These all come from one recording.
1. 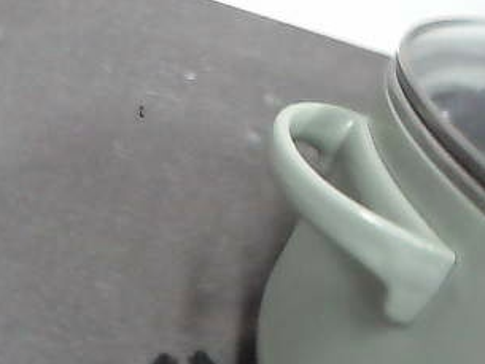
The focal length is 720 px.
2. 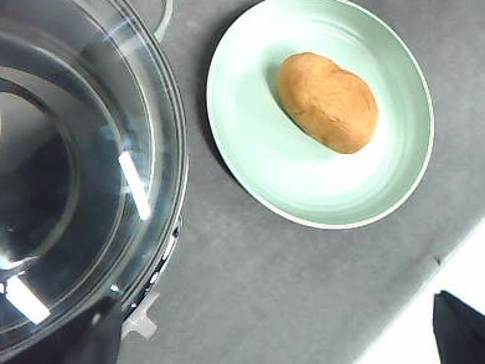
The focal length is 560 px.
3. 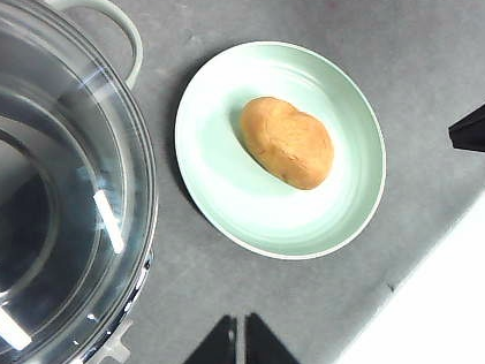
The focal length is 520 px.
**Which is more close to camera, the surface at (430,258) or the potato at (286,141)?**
potato at (286,141)

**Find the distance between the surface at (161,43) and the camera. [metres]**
0.486

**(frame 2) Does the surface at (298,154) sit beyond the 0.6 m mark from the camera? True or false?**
false

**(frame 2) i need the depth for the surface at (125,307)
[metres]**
0.283

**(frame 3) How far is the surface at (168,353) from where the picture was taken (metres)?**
0.414

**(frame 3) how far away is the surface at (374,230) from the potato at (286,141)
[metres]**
0.137

